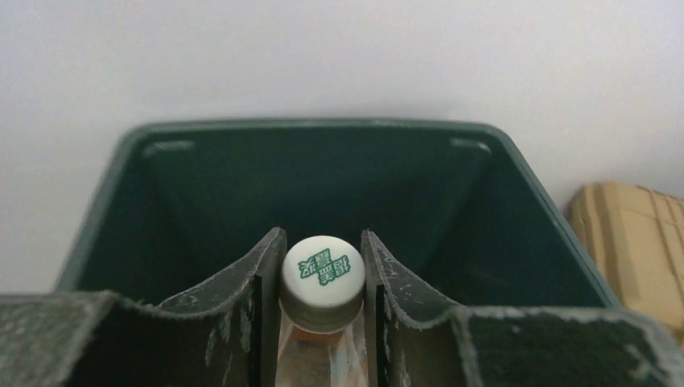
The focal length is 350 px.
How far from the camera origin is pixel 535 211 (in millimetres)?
264

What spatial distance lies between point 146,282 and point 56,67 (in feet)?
0.515

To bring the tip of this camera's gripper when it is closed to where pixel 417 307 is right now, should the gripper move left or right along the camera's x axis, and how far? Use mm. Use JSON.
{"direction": "right", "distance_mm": 22}

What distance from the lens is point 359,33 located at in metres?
0.263

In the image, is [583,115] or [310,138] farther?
[583,115]

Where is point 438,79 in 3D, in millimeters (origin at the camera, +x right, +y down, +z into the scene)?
(87, -104, 309)

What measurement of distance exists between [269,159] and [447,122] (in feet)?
0.512

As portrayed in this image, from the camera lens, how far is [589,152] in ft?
1.445

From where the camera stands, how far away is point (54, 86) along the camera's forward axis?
23.8cm

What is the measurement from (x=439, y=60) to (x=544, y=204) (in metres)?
0.144

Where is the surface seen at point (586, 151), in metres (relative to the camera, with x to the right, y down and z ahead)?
(0.312, -0.057, 0.437)

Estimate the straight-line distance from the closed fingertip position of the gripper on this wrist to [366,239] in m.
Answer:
0.024

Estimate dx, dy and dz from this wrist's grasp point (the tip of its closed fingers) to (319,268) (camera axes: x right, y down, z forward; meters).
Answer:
(-0.001, 0.006, -0.035)

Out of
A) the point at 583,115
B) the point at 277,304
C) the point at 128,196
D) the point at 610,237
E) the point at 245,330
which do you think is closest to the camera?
the point at 245,330

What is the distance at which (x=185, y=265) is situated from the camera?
1.022 ft

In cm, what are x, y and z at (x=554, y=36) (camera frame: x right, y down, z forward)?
(18.7, -13.9, 30.1)

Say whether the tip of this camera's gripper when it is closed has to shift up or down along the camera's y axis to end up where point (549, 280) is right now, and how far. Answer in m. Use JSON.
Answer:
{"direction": "down", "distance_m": 0.044}

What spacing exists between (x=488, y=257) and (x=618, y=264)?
19.9 centimetres

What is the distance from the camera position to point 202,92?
26.7 centimetres

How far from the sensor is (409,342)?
0.170ft

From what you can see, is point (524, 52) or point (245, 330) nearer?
point (245, 330)

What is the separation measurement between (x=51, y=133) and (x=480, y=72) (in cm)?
35.6

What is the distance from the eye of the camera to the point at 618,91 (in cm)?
36.8

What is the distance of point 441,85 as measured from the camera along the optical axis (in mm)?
315

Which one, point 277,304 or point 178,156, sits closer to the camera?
point 277,304

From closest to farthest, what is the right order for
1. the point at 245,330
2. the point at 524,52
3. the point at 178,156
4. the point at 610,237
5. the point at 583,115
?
1. the point at 245,330
2. the point at 178,156
3. the point at 524,52
4. the point at 583,115
5. the point at 610,237

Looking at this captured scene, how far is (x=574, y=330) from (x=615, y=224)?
1.681 ft
